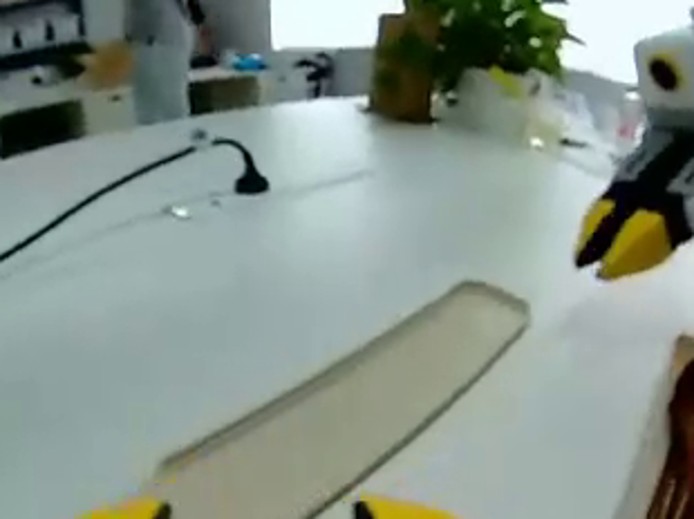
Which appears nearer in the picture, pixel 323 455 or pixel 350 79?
pixel 323 455

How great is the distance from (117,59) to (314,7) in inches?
71.37

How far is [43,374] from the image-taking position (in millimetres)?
204

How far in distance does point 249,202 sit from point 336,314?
21.8cm

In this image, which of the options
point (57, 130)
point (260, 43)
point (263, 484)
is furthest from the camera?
point (260, 43)

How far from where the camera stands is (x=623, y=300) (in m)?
0.315

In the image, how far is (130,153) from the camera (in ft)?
2.225

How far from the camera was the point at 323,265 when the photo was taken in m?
0.336

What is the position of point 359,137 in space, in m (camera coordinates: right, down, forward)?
(0.025, -0.208, 0.784)

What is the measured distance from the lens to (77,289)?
0.940ft

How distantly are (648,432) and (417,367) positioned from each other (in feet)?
0.434

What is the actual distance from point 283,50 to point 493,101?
3.500m

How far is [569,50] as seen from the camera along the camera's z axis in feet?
7.288

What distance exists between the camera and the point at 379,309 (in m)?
0.286

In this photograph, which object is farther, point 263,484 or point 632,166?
point 632,166

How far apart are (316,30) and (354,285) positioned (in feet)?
12.584

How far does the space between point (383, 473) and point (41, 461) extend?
145 mm

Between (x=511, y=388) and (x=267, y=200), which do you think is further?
(x=267, y=200)

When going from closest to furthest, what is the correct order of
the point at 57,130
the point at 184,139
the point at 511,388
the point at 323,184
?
the point at 511,388
the point at 323,184
the point at 184,139
the point at 57,130

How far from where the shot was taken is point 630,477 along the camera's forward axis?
0.550 ft

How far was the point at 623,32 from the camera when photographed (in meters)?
1.939

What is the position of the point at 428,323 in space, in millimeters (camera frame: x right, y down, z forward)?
(49, 37, 273)

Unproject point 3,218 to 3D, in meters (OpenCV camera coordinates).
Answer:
(-0.378, -0.055, 0.420)
